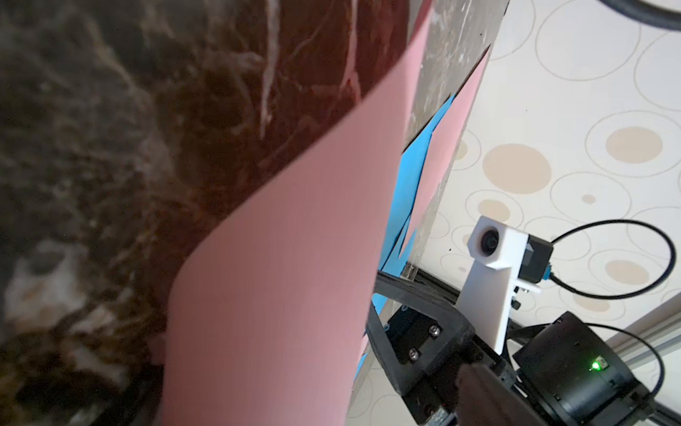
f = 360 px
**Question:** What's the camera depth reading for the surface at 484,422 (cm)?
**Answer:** 8.8 centimeters

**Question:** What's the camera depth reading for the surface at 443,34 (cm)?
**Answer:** 21.4 centimeters

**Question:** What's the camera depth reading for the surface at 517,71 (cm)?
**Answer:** 51.2 centimeters

